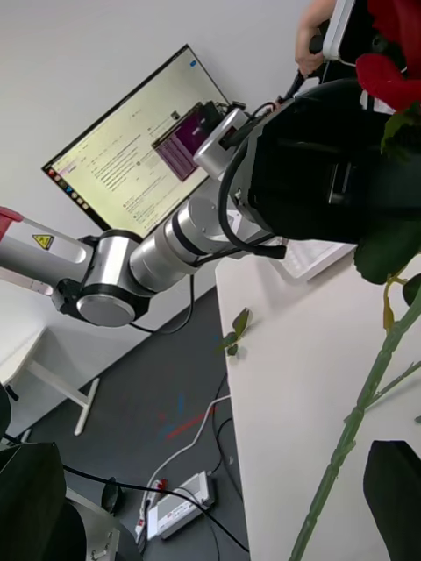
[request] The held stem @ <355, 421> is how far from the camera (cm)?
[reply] 16.0 cm
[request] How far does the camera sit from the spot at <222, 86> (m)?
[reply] 2.241 m
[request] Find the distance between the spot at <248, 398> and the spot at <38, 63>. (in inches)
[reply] 93.1 in
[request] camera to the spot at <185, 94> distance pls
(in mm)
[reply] 2059 mm
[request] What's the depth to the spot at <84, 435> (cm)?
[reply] 265.4 cm
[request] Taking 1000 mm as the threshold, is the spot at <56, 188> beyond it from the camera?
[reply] yes
